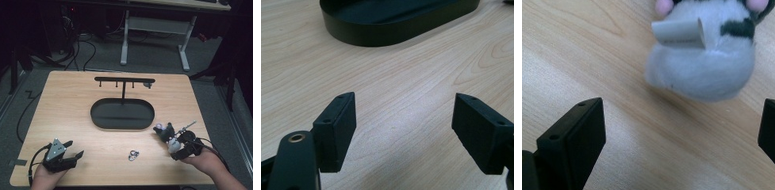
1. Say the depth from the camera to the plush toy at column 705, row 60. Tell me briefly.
Depth: 8.7 cm.
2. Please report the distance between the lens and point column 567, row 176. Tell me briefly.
It's 6.7 cm away.
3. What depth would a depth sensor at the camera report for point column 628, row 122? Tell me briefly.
14.4 cm from the camera.
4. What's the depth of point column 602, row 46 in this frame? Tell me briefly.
That's 14.3 cm.
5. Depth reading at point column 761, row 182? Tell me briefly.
It's about 13.8 cm away.
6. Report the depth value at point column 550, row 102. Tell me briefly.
The depth is 14.7 cm.
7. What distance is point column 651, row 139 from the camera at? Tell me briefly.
It's 14.3 cm away.
